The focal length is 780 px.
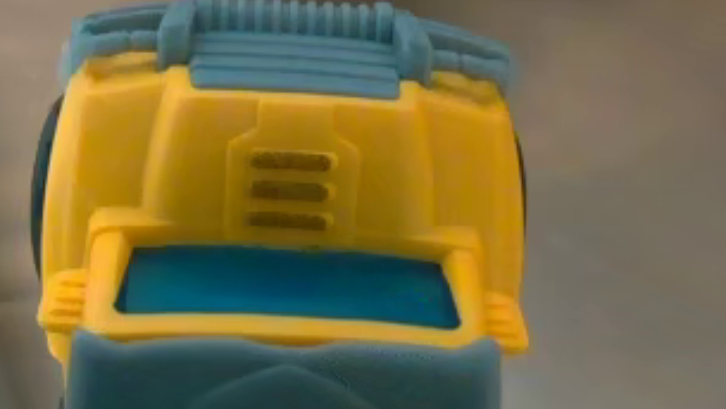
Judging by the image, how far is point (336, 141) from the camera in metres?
0.077

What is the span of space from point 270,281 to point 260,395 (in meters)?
0.011

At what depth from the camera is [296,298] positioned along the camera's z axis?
0.072m

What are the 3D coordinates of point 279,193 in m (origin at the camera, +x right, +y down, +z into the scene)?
(-0.009, -0.001, 0.077)

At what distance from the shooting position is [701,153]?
23.6 cm

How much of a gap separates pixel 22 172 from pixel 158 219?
181 mm

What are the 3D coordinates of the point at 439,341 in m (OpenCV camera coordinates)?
(0.007, 0.012, 0.071)

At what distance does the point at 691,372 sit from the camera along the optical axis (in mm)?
243

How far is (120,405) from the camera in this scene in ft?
0.217

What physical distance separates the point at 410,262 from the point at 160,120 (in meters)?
0.029

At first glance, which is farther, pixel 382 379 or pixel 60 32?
pixel 60 32

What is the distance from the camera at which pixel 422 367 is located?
6.9cm

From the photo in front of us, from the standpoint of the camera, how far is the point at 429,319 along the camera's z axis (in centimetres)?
7.3

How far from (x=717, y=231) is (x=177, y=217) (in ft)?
0.666

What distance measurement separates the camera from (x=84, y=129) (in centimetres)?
7.7

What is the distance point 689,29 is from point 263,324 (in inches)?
7.93

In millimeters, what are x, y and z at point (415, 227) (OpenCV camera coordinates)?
(5, 2, 78)

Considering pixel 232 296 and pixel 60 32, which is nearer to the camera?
pixel 232 296

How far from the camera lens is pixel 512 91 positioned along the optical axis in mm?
234
